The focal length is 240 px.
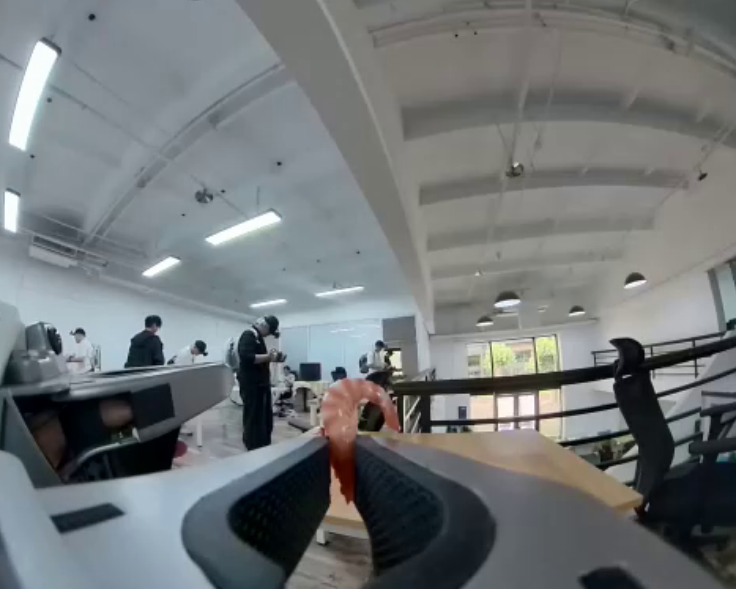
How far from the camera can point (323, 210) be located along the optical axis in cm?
391.9

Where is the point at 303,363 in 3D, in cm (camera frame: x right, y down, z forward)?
(-175.5, 186.7, 618.2)

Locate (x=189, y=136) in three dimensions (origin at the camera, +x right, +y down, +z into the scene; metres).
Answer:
(-1.839, -1.775, 1.954)

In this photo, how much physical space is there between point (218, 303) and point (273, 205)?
3.854 meters

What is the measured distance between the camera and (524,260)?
5.523 metres

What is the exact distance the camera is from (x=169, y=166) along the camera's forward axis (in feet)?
7.075

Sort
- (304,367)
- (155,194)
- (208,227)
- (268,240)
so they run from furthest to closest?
1. (304,367)
2. (268,240)
3. (208,227)
4. (155,194)

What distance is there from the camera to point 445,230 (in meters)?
4.791

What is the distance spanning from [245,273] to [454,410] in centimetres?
806.9

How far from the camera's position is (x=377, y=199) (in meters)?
1.513

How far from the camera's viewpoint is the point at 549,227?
14.225ft

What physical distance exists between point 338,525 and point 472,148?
3.785 meters

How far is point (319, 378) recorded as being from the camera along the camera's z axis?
5.977 meters

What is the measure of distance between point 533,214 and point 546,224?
0.530 metres

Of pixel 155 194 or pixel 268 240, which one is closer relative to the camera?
pixel 155 194

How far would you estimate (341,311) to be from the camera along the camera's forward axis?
21.930 feet

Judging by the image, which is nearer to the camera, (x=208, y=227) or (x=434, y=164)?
(x=434, y=164)
